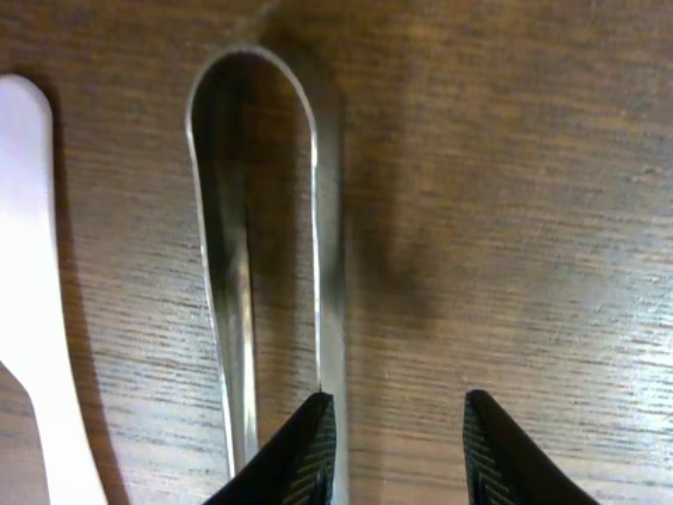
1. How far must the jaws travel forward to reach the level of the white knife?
2.4 cm
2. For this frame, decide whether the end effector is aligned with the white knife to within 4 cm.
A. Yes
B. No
B.
